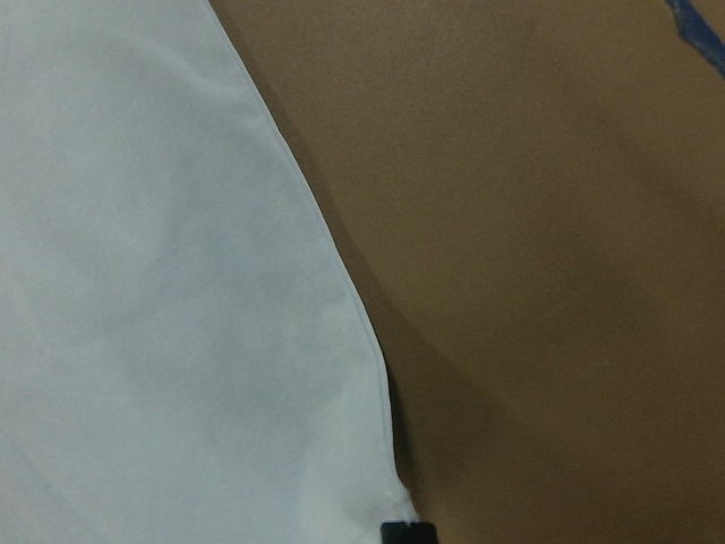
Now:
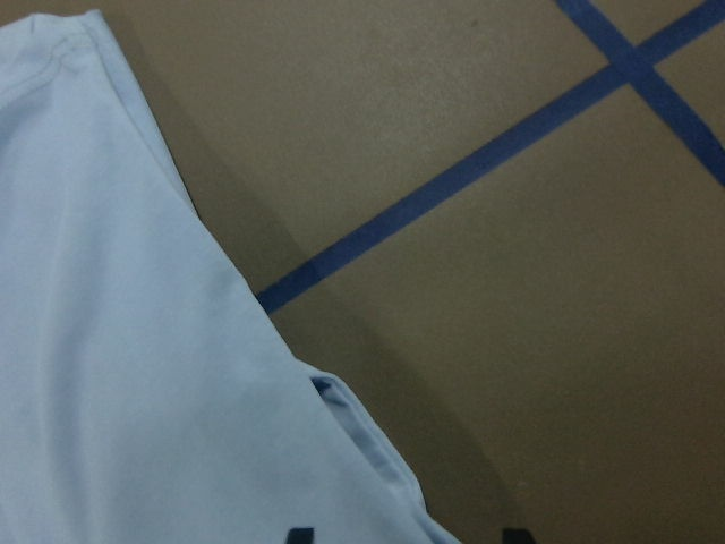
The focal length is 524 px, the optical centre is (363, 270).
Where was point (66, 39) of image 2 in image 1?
out of view
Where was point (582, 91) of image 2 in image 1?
out of view
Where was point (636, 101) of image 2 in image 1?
out of view
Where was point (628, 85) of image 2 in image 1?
out of view
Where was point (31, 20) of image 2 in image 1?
out of view
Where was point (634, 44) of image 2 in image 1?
out of view
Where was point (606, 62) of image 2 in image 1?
out of view
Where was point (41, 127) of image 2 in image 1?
out of view
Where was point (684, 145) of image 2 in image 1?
out of view
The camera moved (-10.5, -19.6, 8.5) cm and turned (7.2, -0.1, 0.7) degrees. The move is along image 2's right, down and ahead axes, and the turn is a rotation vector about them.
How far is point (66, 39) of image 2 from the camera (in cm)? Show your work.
Match in image 1: out of view, so can't triangulate
Depth ≈ 25.4 cm
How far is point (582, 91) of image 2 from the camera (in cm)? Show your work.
Match in image 1: out of view, so can't triangulate
Depth ≈ 19.3 cm
